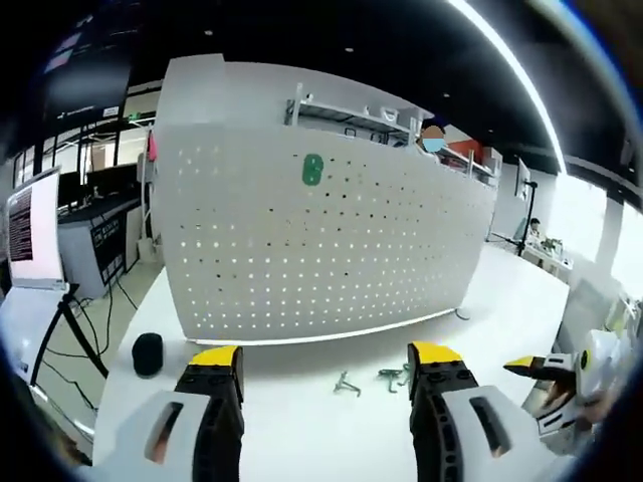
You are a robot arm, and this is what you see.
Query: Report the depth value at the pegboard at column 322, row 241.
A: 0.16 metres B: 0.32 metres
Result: B: 0.32 metres
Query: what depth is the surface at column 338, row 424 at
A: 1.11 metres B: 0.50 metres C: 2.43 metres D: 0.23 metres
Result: D: 0.23 metres
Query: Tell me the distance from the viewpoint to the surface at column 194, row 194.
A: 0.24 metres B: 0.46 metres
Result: A: 0.24 metres
